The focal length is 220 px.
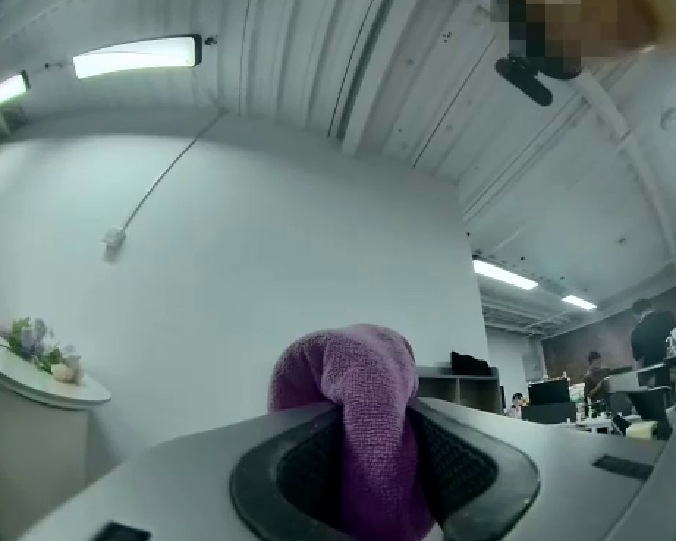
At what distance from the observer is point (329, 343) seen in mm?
104

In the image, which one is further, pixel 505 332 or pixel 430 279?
pixel 505 332

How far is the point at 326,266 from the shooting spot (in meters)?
1.046

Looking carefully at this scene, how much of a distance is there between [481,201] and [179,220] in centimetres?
226.0

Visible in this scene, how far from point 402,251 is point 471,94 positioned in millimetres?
1186

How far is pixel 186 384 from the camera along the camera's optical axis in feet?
2.261

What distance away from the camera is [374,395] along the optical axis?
0.089 m

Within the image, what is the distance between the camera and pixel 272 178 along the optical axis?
1264mm

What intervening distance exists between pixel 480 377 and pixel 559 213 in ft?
6.729

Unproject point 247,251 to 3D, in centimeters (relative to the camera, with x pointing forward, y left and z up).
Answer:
(100.1, 41.5, 8.9)

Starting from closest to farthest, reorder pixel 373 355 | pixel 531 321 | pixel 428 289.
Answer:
1. pixel 373 355
2. pixel 428 289
3. pixel 531 321

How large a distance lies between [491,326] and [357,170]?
14.500ft

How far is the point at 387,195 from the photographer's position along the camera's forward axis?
1408 mm

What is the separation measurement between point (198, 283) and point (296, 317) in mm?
441

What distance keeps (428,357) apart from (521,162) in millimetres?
1710

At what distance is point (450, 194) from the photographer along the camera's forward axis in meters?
1.637

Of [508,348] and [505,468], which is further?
[508,348]

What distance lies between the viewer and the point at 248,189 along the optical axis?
1183 mm

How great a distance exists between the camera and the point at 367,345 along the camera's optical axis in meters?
0.102

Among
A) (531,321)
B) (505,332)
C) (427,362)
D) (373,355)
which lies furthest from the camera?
(505,332)

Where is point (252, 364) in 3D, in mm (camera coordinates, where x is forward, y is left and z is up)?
(778, 326, -343)

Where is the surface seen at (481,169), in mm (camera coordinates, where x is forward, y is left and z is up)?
(1503, -1147, 870)

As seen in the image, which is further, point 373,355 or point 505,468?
point 373,355
